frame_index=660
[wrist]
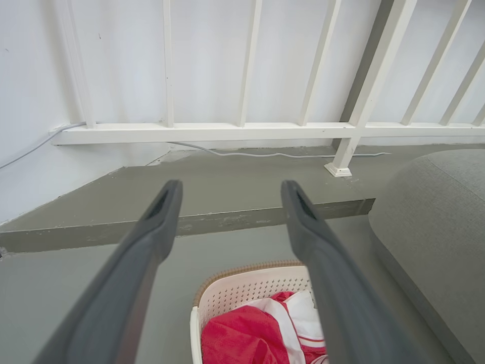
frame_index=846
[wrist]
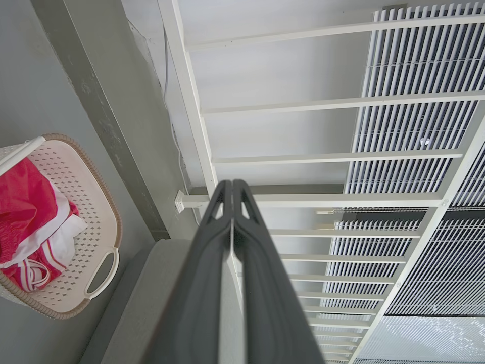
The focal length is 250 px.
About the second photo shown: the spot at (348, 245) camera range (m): 1.18
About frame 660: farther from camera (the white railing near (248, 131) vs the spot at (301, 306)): white railing near (248, 131)
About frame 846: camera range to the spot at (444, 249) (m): 1.16
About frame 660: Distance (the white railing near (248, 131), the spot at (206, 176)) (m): 0.21
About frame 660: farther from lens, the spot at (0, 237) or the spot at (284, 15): spot at (284, 15)
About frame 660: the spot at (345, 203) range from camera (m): 0.79
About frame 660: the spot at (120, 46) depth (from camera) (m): 0.60
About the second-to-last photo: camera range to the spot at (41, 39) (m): 0.44
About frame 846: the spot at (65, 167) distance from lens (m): 0.43
